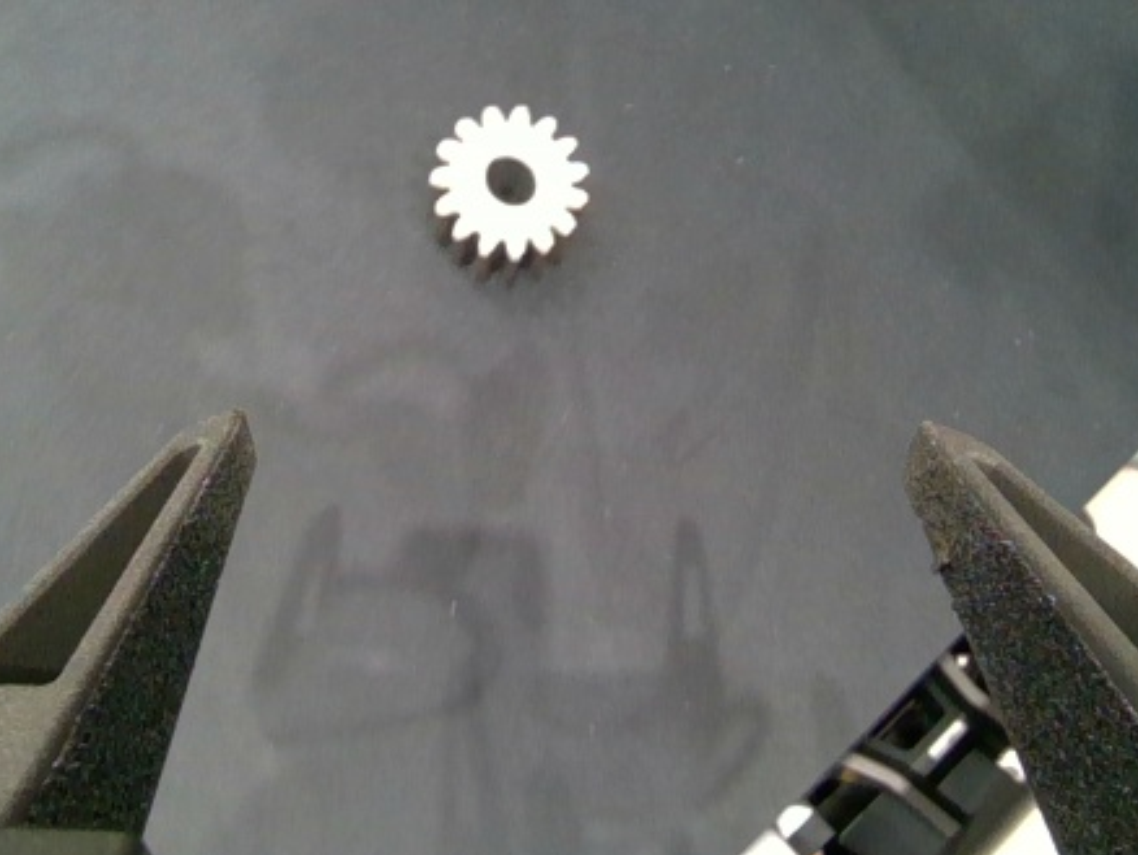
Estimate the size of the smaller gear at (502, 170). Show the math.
Physical size ≈ 4.1 cm
Opposite edges: (481, 121), (541, 257)
Apparent size = √((541 - 481)² + (257 - 121)²) = 149 px
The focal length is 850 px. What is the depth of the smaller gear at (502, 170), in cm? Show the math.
Depth = focal length × physical size / apparent size = 850 × 4.1 / 149 = 23.4 cm
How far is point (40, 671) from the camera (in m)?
0.081
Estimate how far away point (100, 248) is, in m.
0.240
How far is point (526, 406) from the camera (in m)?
0.253
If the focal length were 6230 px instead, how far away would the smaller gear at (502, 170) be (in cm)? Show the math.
Depth = focal length × physical size / apparent size = 6230 × 4.1 / 149 = 171.4 cm
